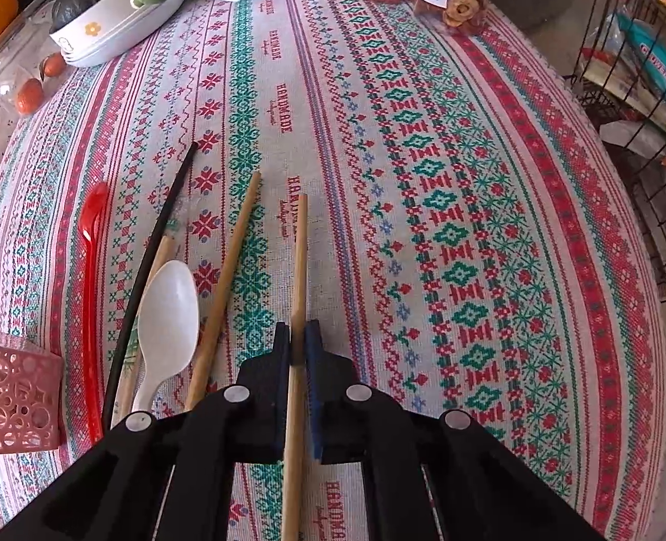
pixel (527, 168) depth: 137 mm
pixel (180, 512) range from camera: 40 mm
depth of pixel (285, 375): 89 mm
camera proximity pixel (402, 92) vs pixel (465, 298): Pixel (465, 298)
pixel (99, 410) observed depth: 127 mm
